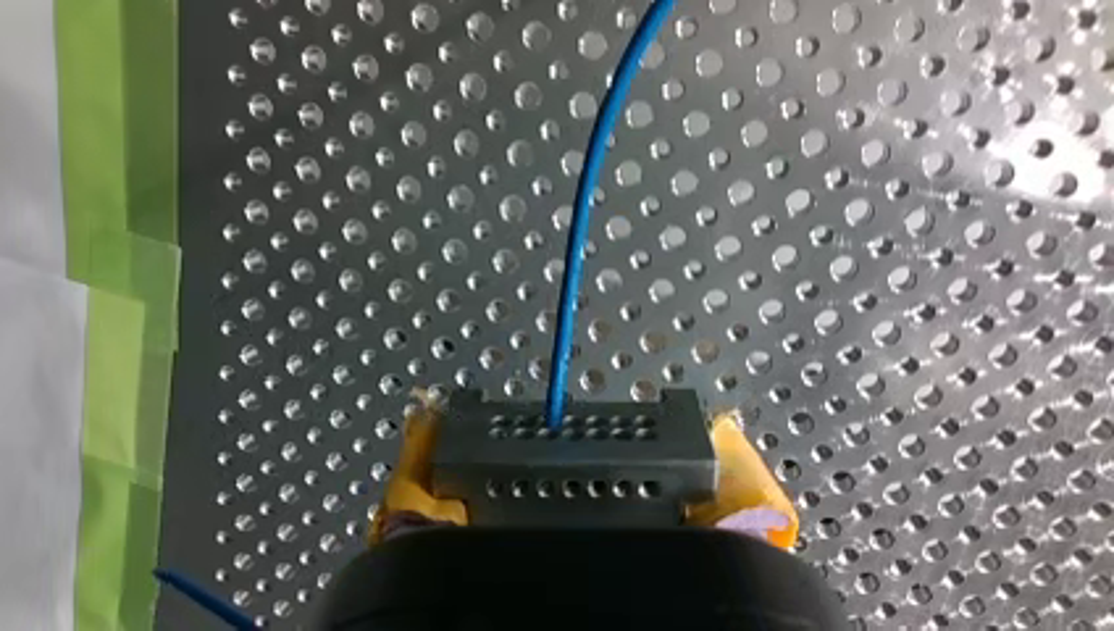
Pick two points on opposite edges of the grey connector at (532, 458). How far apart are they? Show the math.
Physical size ~ 4.3 cm
Endpoints: (426, 458), (713, 458)
Size in pixels = 713 - 426 = 287 px
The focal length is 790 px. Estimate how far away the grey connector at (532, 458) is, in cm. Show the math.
Distance = focal length * physical size / size in pixels = 790 * 4.3 / 287 = 11.8 cm
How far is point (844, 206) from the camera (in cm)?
27.3
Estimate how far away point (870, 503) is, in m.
0.302
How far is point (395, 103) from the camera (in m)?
0.291
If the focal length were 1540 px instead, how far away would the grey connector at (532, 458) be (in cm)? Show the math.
Distance = focal length * physical size / size in pixels = 1540 * 4.3 / 287 = 23.1 cm
